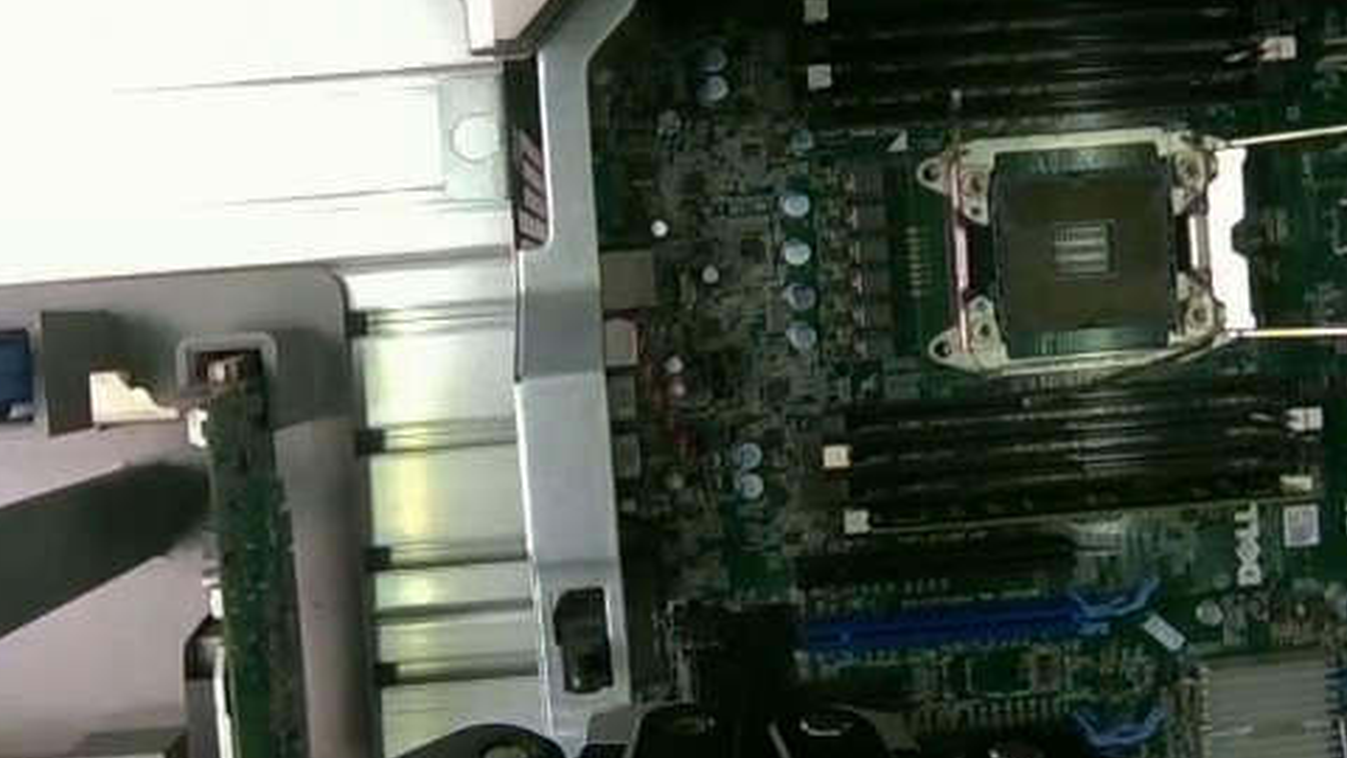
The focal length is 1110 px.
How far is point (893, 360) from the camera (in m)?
0.35
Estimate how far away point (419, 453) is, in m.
0.37
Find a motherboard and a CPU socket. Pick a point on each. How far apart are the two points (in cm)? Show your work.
Motherboard: pixel (1062, 315), depth ~ 35.2 cm
CPU socket: pixel (1076, 240), depth ~ 35.1 cm
Gap across the image ~ 2.5 cm
Depth gap = 35.2 - 35.1 = 0.1 cm
Distance = sqrt(gap across the image**2 + depth gap**2) = sqrt(2.5**2 + 0.1**2) = 2.5 cm
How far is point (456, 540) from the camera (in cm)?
37.1
